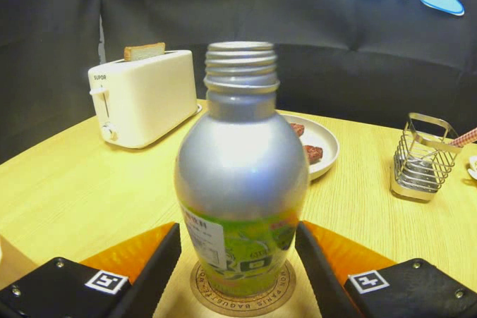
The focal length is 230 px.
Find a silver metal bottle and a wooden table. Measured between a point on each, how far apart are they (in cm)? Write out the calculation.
Silver metal bottle: at (241, 169), depth ≈ 8.2 cm
Wooden table: at (79, 184), depth ≈ 30.2 cm
Difference across the image ≈ 27.1 cm
Depth difference = 30.2 − 8.2 = 22.0 cm
Distance = √(difference across the image² + depth difference²) = √(27.1² + 22.0²) = 34.9 cm
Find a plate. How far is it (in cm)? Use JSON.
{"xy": [324, 142], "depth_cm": 35.0}
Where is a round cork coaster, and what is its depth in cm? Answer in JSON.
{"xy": [214, 299], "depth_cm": 13.5}
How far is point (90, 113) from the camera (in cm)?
84.4
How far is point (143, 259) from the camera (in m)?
0.092
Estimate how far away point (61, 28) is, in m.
0.599
